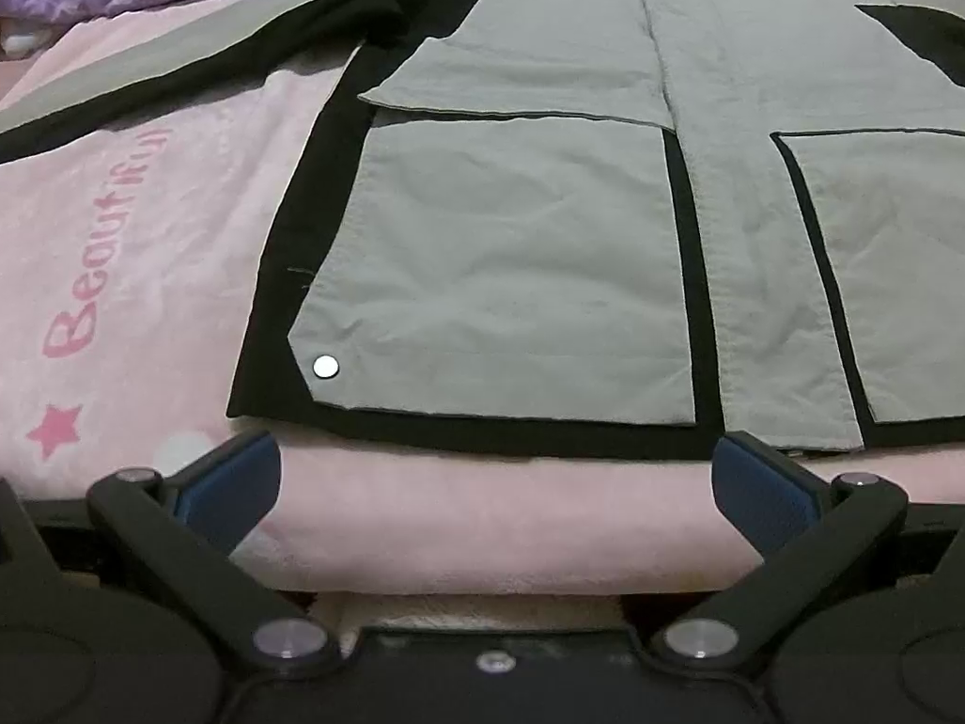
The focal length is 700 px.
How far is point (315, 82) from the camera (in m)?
0.534
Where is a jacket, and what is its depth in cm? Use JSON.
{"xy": [653, 169], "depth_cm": 39.2}
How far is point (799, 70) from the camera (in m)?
0.485
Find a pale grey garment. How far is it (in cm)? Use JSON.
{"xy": [559, 313], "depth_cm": 32.9}
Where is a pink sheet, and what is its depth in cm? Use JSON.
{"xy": [42, 326], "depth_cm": 35.0}
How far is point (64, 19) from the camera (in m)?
0.705
